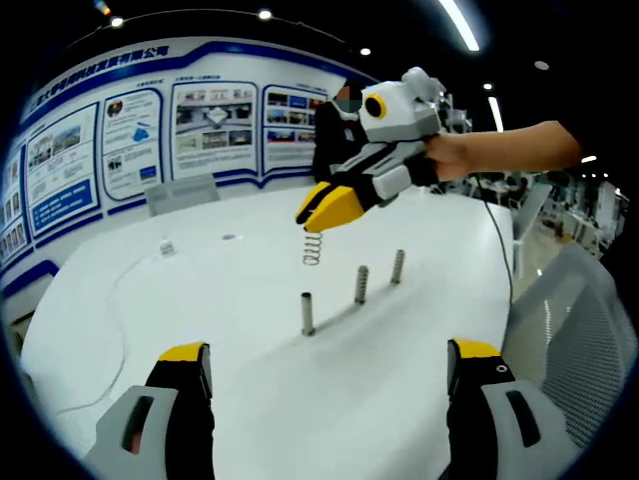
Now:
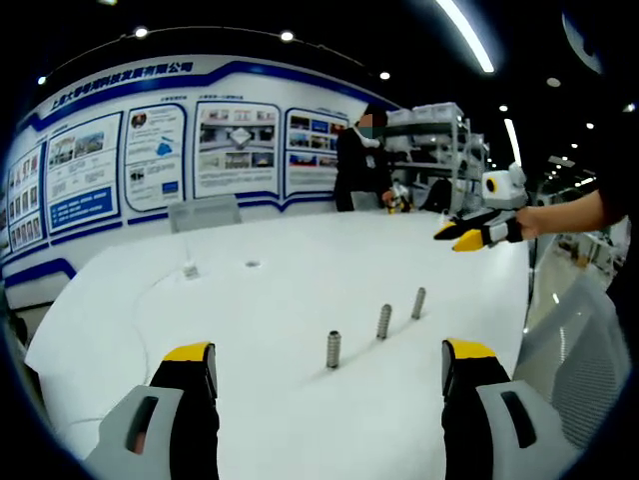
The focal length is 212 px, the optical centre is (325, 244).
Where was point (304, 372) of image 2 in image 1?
[278, 340]
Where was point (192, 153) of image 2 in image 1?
[168, 136]
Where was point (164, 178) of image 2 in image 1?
[141, 164]
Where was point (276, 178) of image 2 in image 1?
[254, 155]
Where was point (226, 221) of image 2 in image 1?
[203, 200]
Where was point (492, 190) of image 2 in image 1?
moved
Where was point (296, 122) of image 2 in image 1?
[273, 99]
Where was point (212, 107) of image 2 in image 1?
[188, 89]
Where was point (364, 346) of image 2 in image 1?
[342, 310]
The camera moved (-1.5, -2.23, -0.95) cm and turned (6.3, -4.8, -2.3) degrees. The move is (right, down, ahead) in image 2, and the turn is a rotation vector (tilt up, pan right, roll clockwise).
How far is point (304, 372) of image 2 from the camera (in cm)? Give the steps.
Match in image 1: (278, 340)
Lens distortion: too large to triangulate
Depth by eye ≈ 22.9 cm
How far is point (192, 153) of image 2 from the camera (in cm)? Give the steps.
Match in image 1: (168, 136)
Lens distortion: too large to triangulate
Depth by eye ≈ 164.4 cm
